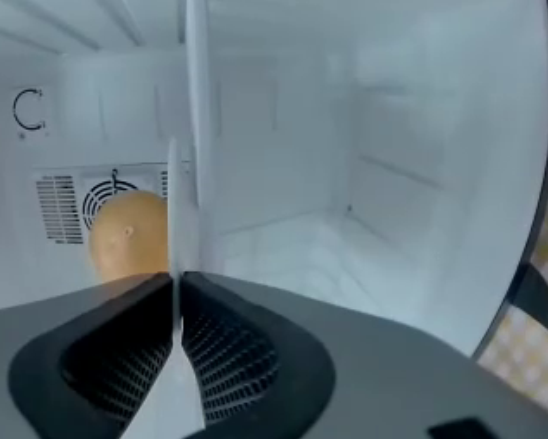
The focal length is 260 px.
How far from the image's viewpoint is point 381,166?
0.244 m

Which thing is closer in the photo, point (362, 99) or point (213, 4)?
point (213, 4)

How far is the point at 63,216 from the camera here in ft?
0.768

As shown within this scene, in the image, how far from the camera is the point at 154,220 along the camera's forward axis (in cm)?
13.3

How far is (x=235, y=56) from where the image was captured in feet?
0.729

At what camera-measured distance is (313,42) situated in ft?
0.695

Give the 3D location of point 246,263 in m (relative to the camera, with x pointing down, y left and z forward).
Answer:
(0.055, 0.033, 0.334)

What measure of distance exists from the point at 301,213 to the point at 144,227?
22.0 cm

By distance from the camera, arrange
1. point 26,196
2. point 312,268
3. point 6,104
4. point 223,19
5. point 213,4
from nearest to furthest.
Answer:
point 213,4
point 223,19
point 6,104
point 26,196
point 312,268

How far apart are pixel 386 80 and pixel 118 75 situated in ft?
0.808

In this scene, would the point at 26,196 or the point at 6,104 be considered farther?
the point at 26,196

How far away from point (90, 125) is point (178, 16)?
0.156 metres

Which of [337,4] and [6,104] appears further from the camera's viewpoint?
[6,104]

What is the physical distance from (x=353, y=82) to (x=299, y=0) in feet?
0.462

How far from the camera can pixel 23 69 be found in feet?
0.483

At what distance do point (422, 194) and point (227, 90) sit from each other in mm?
194

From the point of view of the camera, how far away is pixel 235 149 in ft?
0.874

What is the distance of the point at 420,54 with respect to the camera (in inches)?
6.46

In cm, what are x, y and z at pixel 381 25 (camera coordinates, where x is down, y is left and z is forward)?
(-13.1, -8.8, 16.0)

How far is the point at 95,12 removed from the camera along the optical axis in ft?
0.290

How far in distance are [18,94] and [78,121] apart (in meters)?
0.079

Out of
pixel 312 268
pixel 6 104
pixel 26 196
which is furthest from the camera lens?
pixel 312 268

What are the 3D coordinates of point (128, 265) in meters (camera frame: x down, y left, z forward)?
(0.028, 0.076, 0.130)
